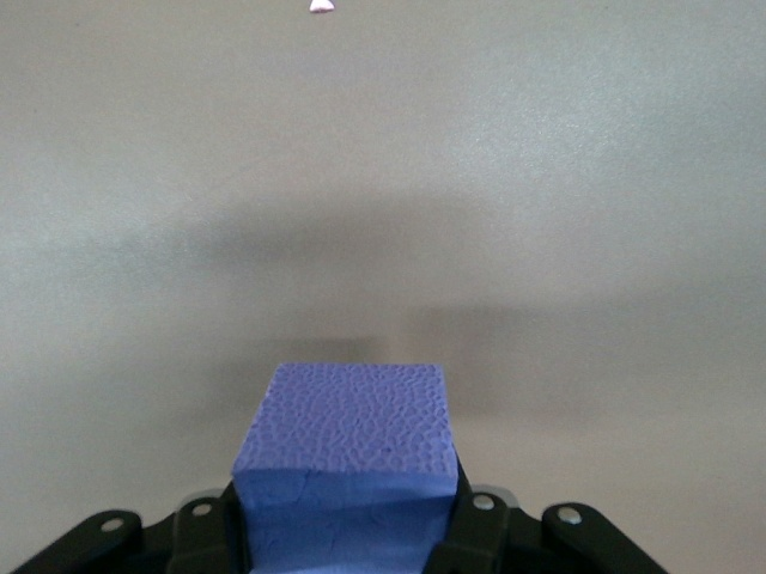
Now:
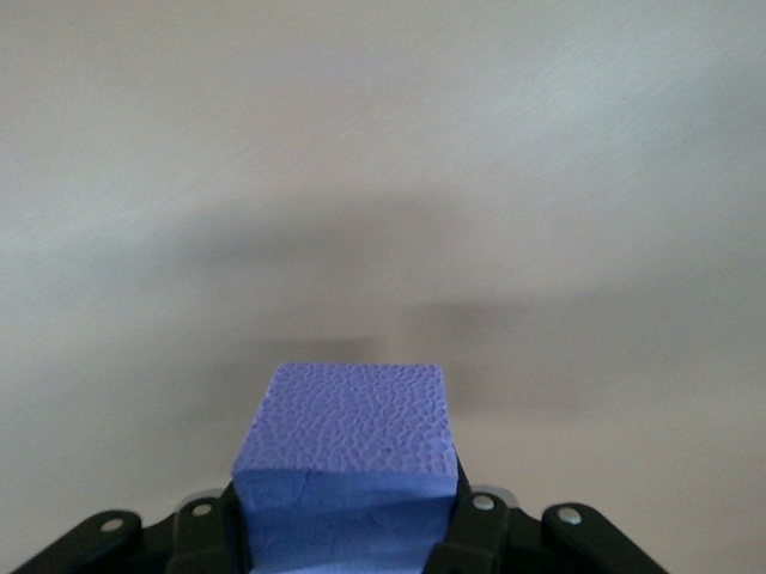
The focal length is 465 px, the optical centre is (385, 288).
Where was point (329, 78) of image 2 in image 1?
[248, 151]
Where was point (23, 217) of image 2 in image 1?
out of view
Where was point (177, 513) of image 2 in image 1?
on the gripper
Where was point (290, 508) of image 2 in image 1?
moved
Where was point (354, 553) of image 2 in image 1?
moved
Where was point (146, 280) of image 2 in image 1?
[79, 331]
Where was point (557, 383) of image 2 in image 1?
[468, 442]
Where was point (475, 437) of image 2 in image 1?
hidden
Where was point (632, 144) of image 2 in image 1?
[535, 221]
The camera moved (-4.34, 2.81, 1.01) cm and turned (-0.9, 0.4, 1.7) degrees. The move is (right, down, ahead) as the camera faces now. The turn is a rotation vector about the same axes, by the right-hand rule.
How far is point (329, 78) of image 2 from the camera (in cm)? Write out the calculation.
Match in image 1: (248, 151)
Lens distortion: small
Without the rotation = (248, 151) rotated by (0.9, -0.4, -1.7) degrees = (240, 147)
Disparity in x = 240 - 329 = -89 px
Pixels from centre = 240 - 385 = -145 px
Depth = (focal length * move right - pixels from centre * move ahead) / disparity = (465 * (-4.34) - (-145) * 1.01) / (-89) = (-2018.1 - (-146.45)) / (-89) = -1871.65 / (-89) = 21.0 cm
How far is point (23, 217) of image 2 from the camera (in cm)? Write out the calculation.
Match in image 1: out of view, so can't triangulate
Depth by eye ~ 23.4 cm
